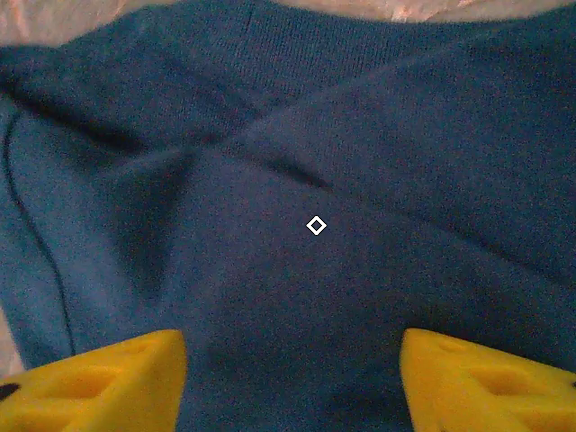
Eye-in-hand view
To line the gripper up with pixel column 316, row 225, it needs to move 6 mm right.
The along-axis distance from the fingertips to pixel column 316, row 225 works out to 15 mm.
